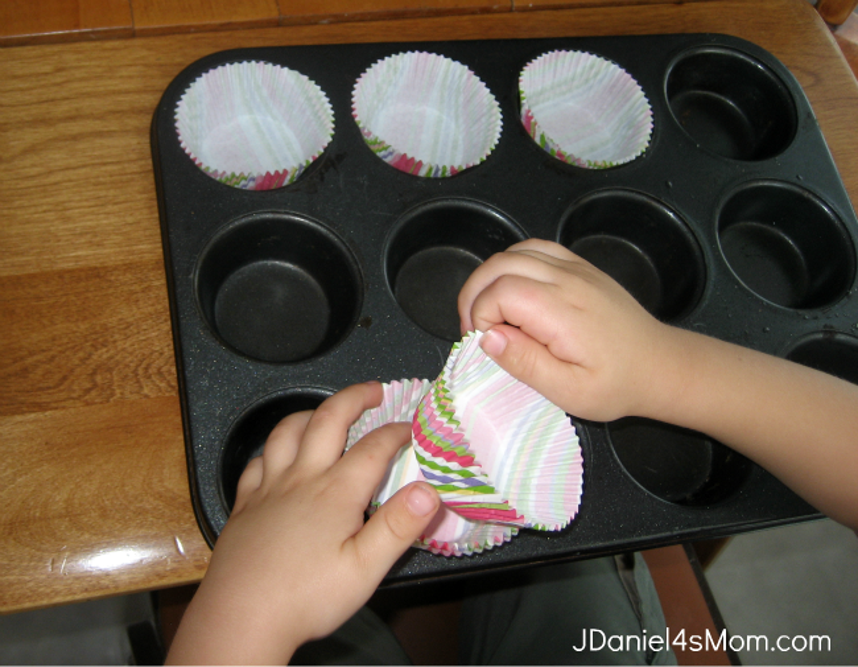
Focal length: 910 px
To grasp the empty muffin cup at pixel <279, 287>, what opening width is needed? roughly 0.067 m
